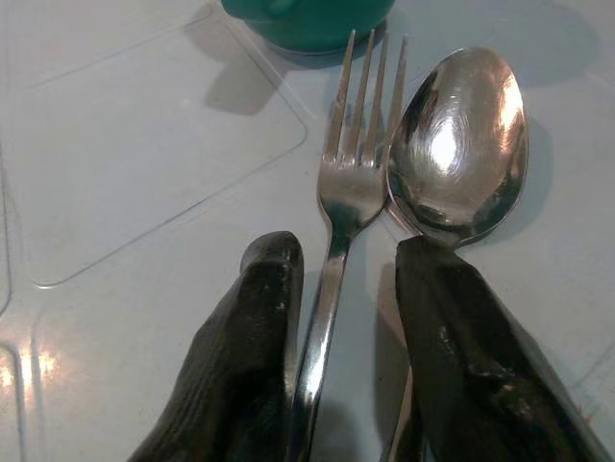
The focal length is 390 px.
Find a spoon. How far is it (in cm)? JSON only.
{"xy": [460, 143], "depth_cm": 11.8}
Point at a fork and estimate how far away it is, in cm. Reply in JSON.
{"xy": [350, 183], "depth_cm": 12.3}
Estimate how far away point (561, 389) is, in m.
0.06
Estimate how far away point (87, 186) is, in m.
0.14
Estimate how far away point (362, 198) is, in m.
0.12
